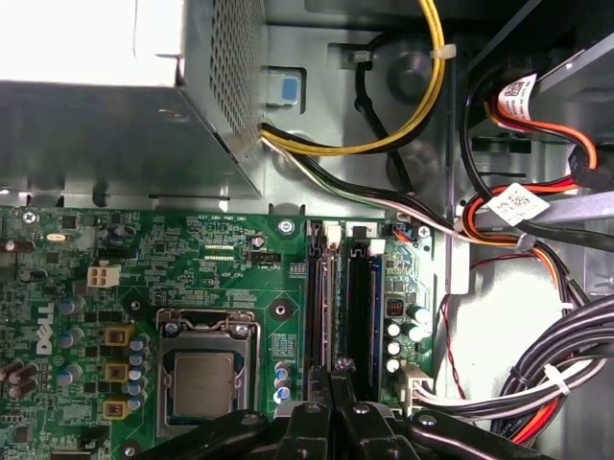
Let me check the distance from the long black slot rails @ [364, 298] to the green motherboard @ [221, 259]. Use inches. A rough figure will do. It comes to 3 in.
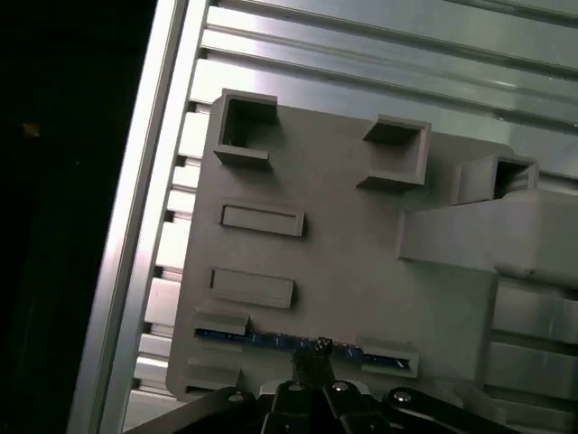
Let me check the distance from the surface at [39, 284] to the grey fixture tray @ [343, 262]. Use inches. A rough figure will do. It comes to 44 in.
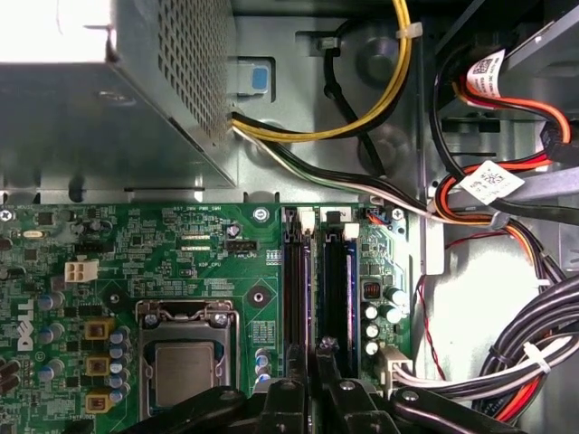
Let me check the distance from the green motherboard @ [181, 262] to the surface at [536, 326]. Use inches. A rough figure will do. It comes to 6 in.
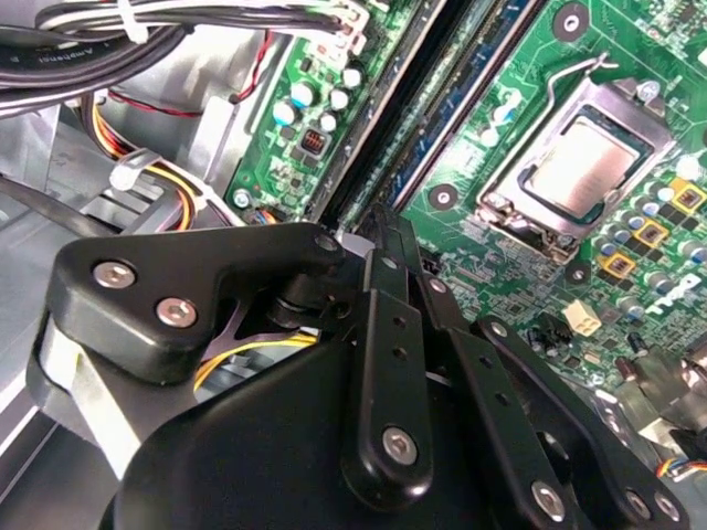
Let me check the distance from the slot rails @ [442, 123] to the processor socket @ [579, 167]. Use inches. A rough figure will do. It comes to 2 in.
